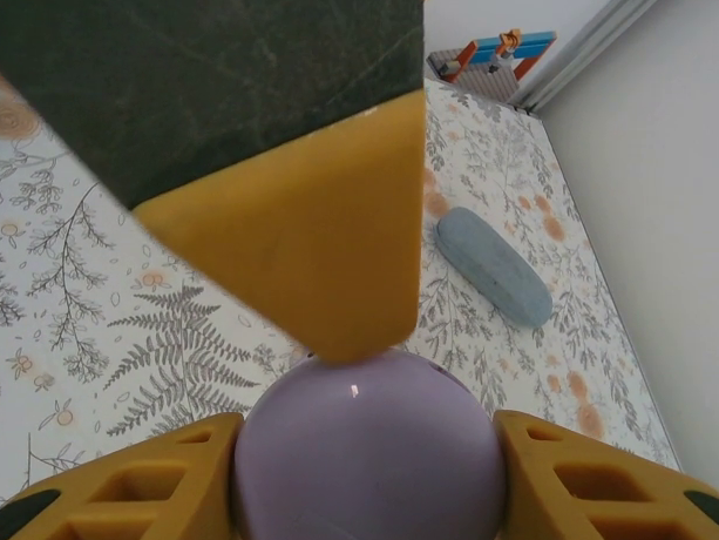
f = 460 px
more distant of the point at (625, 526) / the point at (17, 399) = point at (17, 399)
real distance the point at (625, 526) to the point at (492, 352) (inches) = 17
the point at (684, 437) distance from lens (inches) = 23
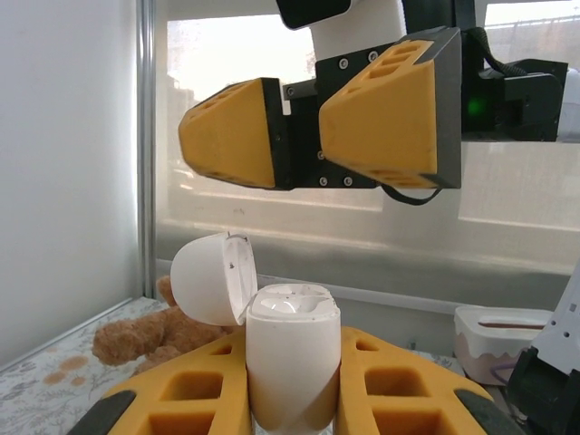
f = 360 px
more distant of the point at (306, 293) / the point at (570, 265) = point at (570, 265)
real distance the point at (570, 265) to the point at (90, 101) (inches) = 40
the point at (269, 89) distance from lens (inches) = 8
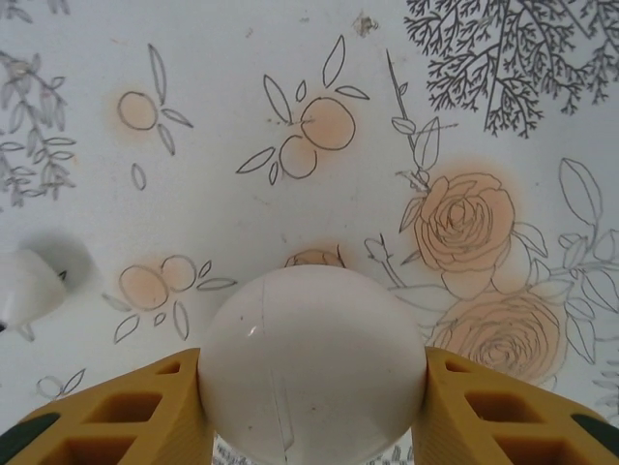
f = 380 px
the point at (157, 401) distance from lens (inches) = 3
